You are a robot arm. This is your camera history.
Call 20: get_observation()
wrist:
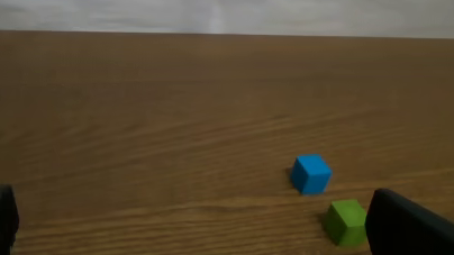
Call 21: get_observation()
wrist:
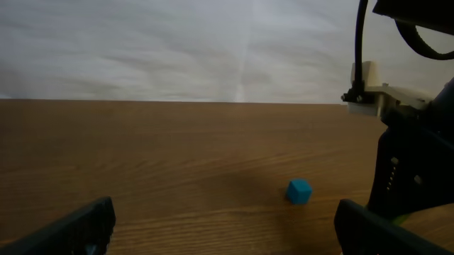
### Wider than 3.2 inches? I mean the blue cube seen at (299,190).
no

